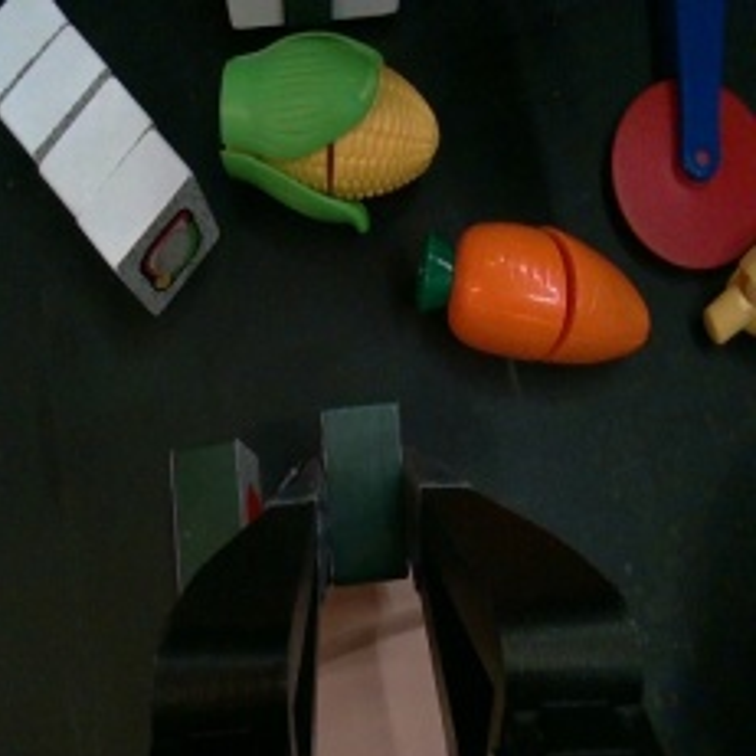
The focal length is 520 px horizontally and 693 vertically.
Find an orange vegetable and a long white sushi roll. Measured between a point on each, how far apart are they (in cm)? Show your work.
Orange vegetable: pixel (541, 289), depth ≈ 17.1 cm
Long white sushi roll: pixel (90, 148), depth ≈ 17.0 cm
Difference across the image ≈ 15.4 cm
Depth difference = 17.1 - 17.0 = 0.1 cm
Total distance = √(difference across the image² + depth difference²) = √(15.4² + 0.1²) = 15.4 cm
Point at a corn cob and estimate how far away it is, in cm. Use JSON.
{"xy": [328, 126], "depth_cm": 17.3}
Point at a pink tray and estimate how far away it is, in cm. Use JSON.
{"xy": [364, 705], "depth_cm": 17.7}
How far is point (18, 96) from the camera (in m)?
0.174
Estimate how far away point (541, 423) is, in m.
0.191
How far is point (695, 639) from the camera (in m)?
0.178
